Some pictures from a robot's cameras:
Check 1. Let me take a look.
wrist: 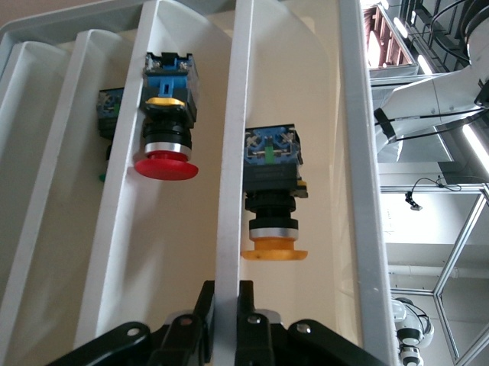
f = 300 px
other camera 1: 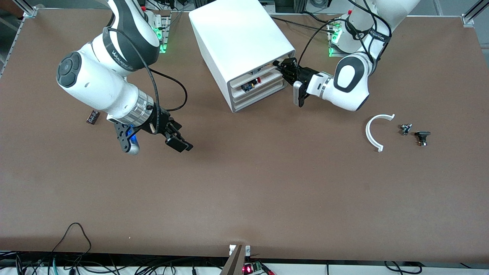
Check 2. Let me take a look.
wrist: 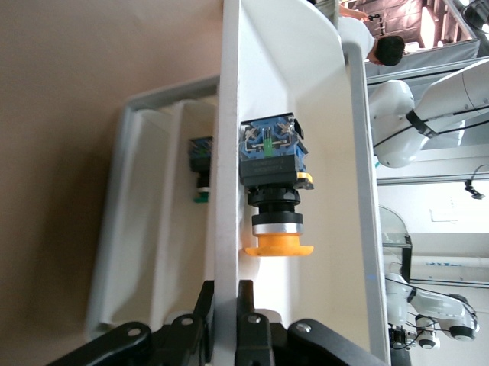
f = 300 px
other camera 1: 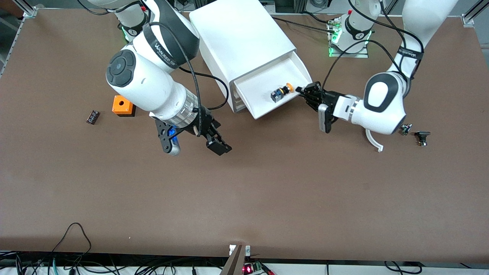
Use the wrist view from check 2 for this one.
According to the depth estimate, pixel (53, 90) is 29.4 cm from the camera.
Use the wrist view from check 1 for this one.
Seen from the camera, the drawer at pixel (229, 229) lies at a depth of 14.4 cm.
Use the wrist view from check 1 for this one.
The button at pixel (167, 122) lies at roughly 17.5 cm from the camera.
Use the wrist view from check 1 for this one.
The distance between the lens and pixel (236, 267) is 13.7 cm.
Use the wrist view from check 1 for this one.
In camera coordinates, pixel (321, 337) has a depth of 10.4 cm.
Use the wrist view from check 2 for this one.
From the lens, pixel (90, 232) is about 32.3 cm away.
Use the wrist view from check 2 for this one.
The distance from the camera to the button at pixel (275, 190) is 16.4 cm.
